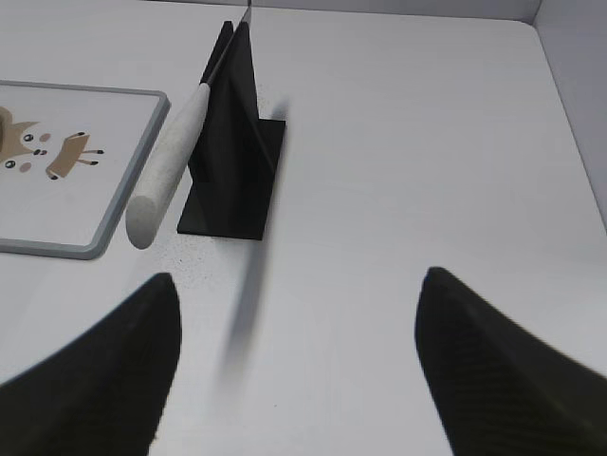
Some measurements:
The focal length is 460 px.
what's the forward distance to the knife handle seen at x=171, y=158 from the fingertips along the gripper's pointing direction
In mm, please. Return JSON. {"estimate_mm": 166}
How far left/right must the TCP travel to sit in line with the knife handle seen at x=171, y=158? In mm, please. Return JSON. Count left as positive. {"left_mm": 74}
